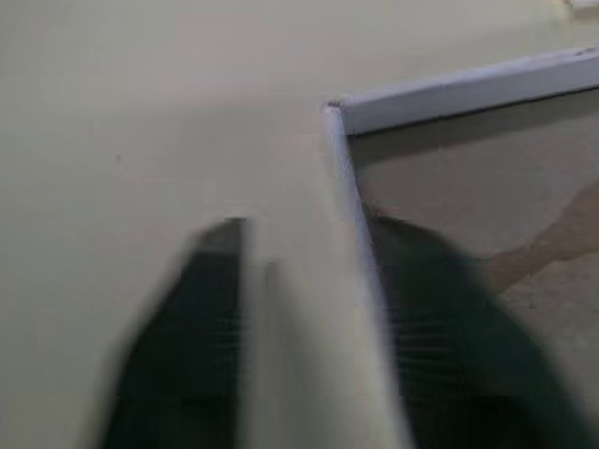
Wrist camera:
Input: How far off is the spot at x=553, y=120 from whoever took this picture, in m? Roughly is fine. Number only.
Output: 0.12
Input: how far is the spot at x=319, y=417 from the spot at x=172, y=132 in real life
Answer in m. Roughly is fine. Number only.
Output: 0.07
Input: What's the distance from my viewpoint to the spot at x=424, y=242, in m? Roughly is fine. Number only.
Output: 0.09
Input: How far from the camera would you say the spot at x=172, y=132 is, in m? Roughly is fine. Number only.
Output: 0.12
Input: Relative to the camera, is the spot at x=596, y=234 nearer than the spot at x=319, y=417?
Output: No
